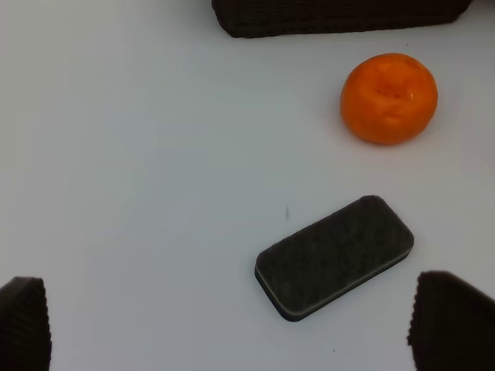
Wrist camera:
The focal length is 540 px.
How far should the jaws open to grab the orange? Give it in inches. 2.9
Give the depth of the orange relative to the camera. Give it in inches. 16.5
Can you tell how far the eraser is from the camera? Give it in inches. 14.9
